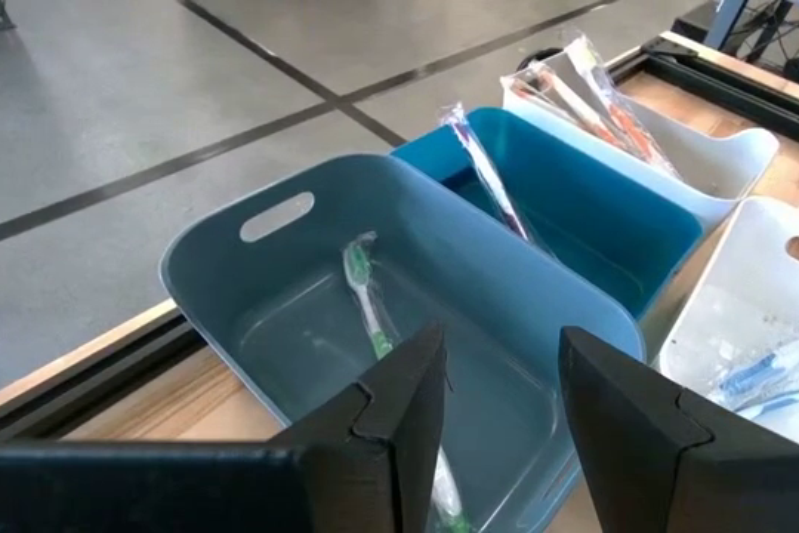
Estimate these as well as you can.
If one arm comes in from the left edge of the photo and another from the right, which arm is nearer to the blue bin at (623, 236), left or right?
=> Right
Taking the gripper as zero, is the green toothbrush at (357, 264)'s sideways error toward the camera's left or right?
=> Left
To group a napkin with the blue bin at (623, 236), which side of the photo, left or right, should it be placed on?
=> Right
